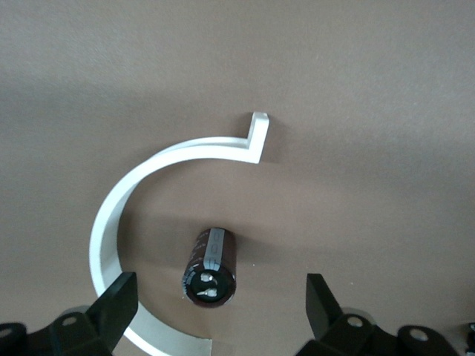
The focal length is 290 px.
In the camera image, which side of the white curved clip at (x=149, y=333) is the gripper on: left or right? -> right
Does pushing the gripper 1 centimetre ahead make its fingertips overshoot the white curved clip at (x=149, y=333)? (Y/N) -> N
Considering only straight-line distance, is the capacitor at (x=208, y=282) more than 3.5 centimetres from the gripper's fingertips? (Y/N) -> N
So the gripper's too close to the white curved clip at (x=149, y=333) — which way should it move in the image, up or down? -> up
